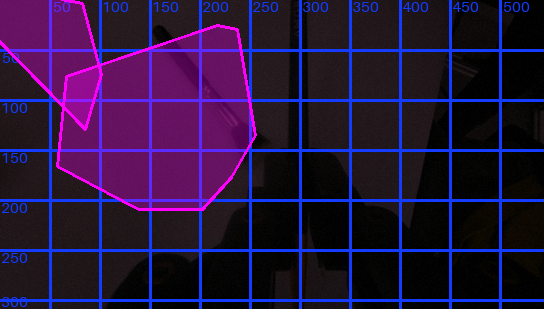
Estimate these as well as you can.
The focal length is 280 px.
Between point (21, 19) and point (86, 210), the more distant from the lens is point (21, 19).
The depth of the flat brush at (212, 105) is 225 mm.
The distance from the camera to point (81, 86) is 220 mm.
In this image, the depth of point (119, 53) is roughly 235 mm.
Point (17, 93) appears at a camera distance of 211 mm.
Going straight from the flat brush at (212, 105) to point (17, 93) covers 148 mm.
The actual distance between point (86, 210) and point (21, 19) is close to 177 mm.
